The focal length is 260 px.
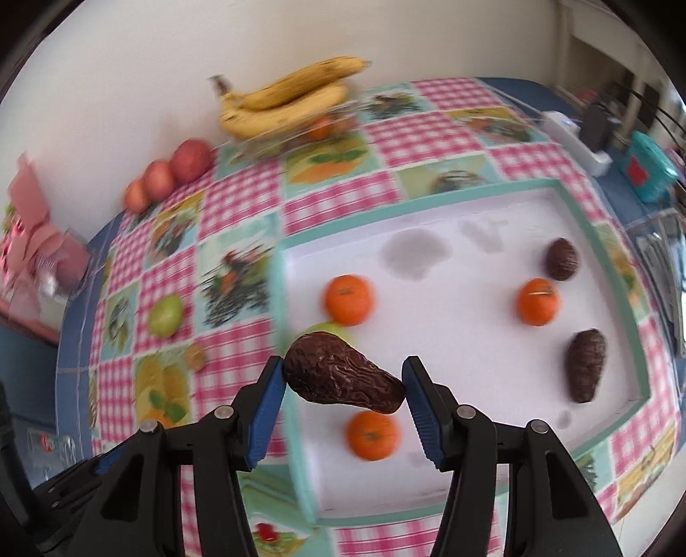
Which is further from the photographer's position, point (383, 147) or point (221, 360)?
point (383, 147)

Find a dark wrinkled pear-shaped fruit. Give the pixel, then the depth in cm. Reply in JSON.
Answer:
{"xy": [339, 379], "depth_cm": 10.2}

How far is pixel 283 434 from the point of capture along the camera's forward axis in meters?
0.186

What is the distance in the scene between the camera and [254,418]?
0.070m

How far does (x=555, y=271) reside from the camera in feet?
0.526

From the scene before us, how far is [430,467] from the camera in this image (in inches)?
5.87

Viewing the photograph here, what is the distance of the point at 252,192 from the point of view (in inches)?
11.72

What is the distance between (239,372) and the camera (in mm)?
216

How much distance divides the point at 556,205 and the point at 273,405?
0.301 metres

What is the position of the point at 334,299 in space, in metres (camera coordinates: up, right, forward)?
(-0.004, -0.005, 0.184)

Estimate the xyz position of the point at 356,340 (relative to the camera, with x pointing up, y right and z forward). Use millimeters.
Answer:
(-35, 11, 200)

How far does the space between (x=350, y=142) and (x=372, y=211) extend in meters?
0.154

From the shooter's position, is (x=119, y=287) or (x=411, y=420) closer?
(x=411, y=420)

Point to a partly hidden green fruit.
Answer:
(328, 329)

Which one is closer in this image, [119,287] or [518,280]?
[518,280]

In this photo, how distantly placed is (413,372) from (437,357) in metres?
0.093

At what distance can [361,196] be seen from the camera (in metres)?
0.253

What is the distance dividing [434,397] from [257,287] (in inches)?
8.10

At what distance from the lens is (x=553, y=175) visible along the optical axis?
8.13 inches
